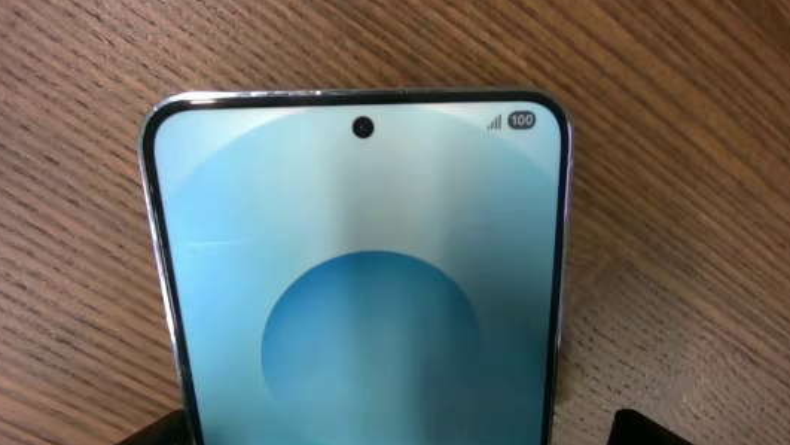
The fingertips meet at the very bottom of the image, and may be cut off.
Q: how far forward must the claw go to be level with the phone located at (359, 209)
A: 10 mm
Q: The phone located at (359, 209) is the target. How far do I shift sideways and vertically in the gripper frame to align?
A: 8 mm left; 44 mm up
